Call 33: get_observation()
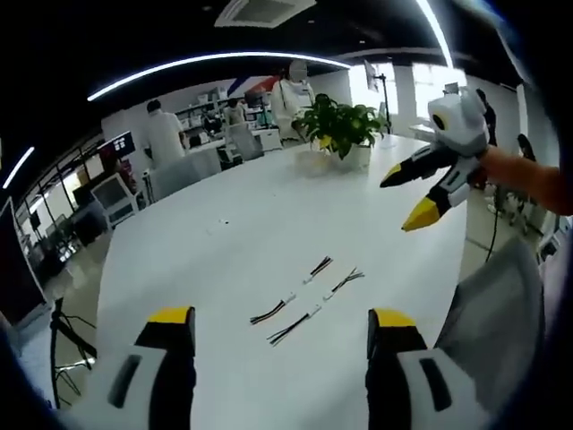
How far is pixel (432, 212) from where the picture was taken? roughly 16.9 cm
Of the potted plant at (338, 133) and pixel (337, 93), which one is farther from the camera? pixel (337, 93)
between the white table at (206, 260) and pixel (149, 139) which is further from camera pixel (149, 139)
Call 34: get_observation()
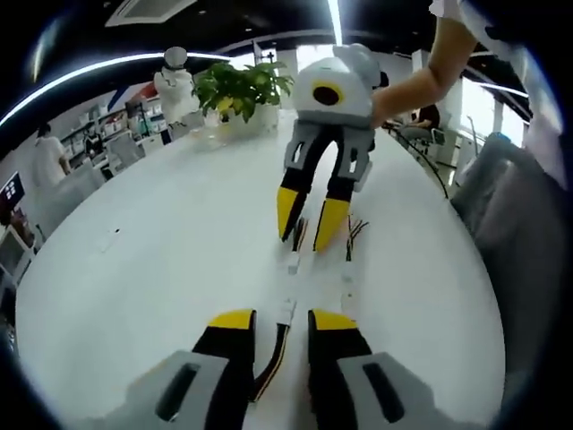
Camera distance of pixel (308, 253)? roughly 19.4 cm
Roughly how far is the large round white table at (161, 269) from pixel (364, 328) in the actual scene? roughly 21.9 cm
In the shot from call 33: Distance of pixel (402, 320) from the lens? roughly 7.7 cm
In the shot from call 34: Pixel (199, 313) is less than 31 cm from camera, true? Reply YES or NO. YES
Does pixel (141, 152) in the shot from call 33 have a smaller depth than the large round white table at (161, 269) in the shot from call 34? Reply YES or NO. NO
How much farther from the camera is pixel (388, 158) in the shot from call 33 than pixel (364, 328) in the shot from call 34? 78.8 cm
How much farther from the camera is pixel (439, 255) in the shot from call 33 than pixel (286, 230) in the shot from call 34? 12.9 cm
